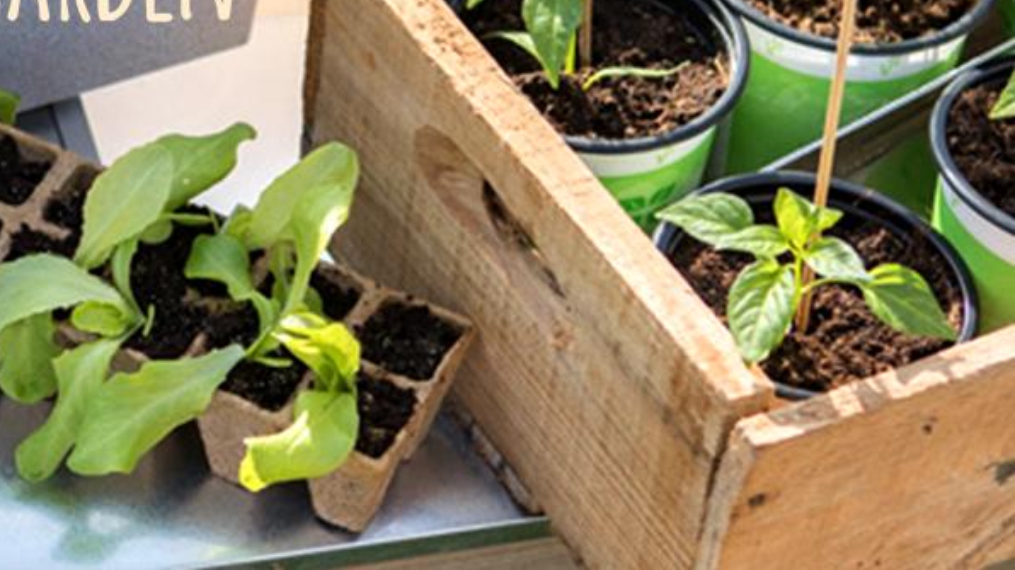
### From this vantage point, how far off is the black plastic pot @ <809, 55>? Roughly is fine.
about 1.3 meters

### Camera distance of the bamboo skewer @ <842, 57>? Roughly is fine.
about 1.2 meters

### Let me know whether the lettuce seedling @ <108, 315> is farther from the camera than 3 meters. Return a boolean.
false

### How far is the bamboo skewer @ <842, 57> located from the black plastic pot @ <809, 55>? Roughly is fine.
about 0.1 meters

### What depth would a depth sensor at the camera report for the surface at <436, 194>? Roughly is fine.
about 1.3 meters

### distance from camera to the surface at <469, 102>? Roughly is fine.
about 1.2 meters

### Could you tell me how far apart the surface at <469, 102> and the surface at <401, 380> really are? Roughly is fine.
about 0.1 meters

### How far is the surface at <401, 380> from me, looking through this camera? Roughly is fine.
about 1.2 meters

